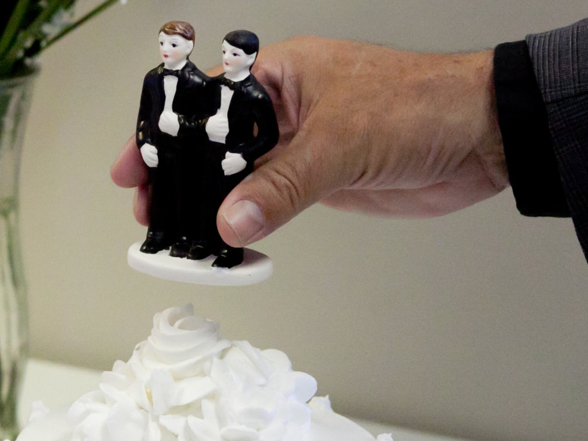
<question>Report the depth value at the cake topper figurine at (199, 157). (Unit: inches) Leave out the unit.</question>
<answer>29.5</answer>
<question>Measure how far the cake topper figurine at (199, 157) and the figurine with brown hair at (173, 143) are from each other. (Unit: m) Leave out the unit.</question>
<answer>0.013</answer>
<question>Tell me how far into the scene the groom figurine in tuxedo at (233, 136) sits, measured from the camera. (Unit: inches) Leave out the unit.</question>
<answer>29.1</answer>
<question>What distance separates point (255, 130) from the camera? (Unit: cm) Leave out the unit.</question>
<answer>75.1</answer>
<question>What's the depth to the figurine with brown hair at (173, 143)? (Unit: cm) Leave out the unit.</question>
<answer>74.7</answer>
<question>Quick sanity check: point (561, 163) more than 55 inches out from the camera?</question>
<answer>Nope.</answer>
